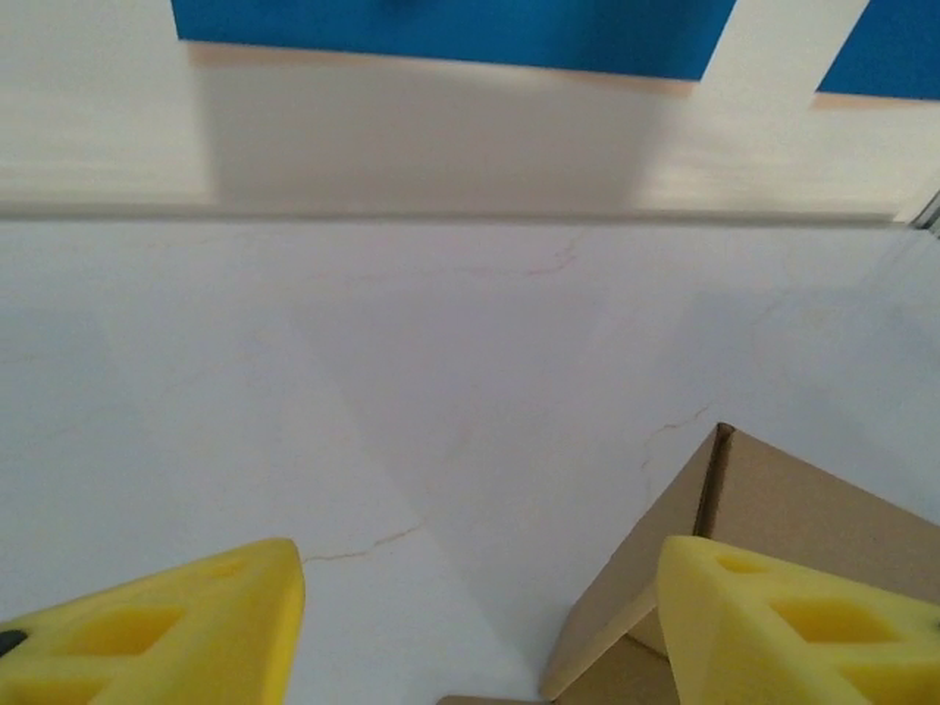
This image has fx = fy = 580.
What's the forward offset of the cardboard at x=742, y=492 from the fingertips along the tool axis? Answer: 0.068m
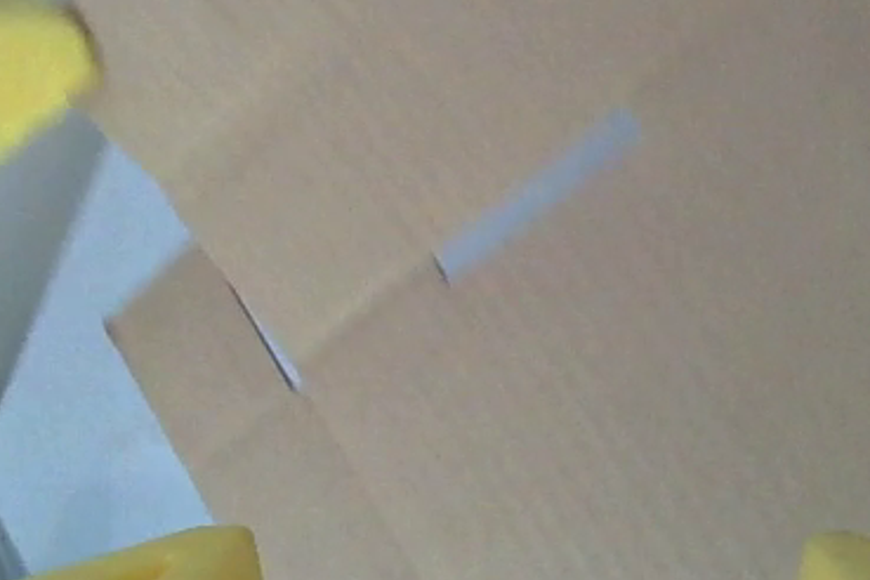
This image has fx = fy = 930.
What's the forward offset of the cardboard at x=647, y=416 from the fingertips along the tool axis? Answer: 0.088m
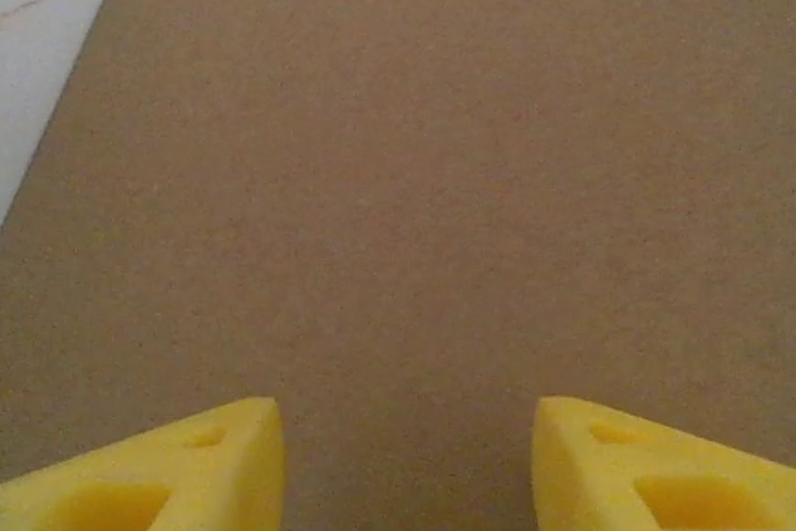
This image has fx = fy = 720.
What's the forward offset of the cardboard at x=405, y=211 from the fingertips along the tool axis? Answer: 0.041m
